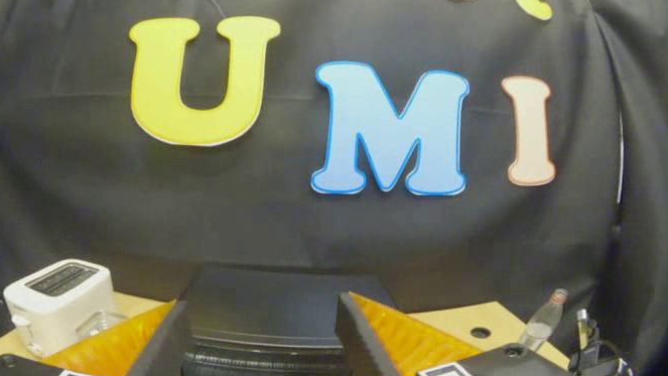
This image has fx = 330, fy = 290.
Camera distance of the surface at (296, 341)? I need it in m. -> roughly 0.374 metres
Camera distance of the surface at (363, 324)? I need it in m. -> roughly 0.121 metres
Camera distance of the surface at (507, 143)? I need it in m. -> roughly 0.742 metres
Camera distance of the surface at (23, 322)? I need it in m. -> roughly 0.301 metres
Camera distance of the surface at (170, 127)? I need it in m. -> roughly 0.618 metres
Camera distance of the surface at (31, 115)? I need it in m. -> roughly 0.544 metres
